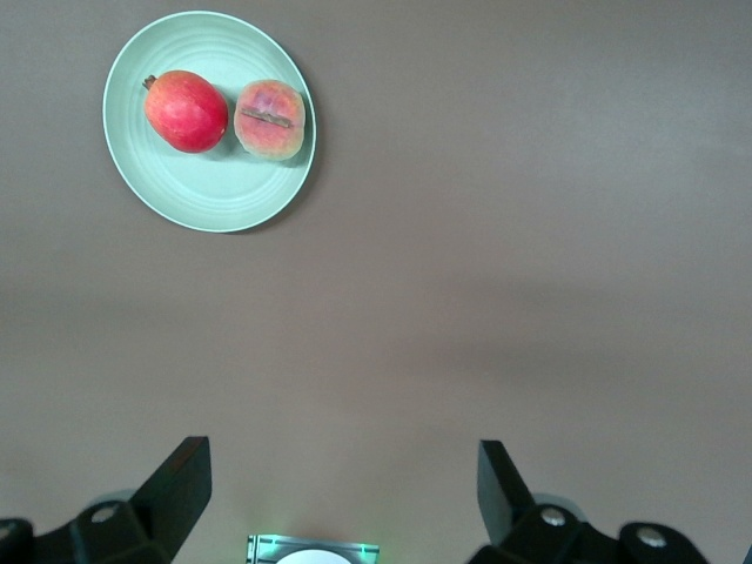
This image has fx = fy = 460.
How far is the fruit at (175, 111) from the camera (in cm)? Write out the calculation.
Physical size ≈ 7.9 cm
Opposite edges: (145, 111), (228, 111)
Apparent size = 228 - 145 = 83 px
Distance = focal length · physical size / apparent size = 460 · 7.9 / 83 = 43.8 cm
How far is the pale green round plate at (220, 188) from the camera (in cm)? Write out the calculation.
Physical size ≈ 22.7 cm
Opposite edges: (136, 194), (281, 48)
Apparent size = √((281 - 136)² + (194 - 48)²) = 206 px
Distance = focal length · physical size / apparent size = 460 · 22.7 / 206 = 50.7 cm
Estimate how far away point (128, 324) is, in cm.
57.1
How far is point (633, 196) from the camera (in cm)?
54.5
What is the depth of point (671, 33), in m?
0.498
